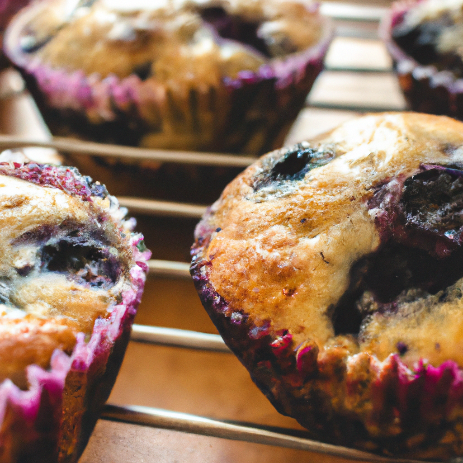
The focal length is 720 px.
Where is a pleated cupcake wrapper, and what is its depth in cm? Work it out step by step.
Pixel: (174, 105)
Opposite edges: (37, 100), (301, 105)
Span in the image = sqrt((301 - 37)^2 + (105 - 100)^2) = 264 px
Actual span ≈ 5.9 cm
Depth = focal length * actual span / span in the image = 720 * 5.9 / 264 = 16.1 cm
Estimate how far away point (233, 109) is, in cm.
16.1
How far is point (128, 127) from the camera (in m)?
0.16
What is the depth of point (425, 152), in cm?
11.6
